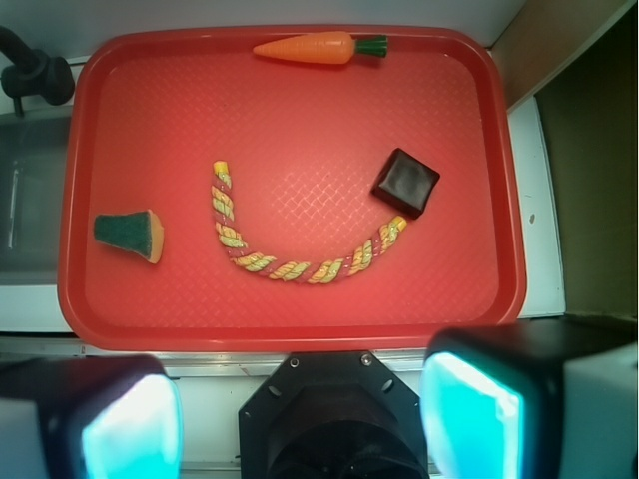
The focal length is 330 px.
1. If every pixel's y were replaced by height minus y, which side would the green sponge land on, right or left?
left
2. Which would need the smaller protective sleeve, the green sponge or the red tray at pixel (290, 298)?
the green sponge
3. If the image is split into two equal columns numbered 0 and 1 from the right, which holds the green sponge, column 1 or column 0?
column 1
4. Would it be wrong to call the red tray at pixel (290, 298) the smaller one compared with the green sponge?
yes
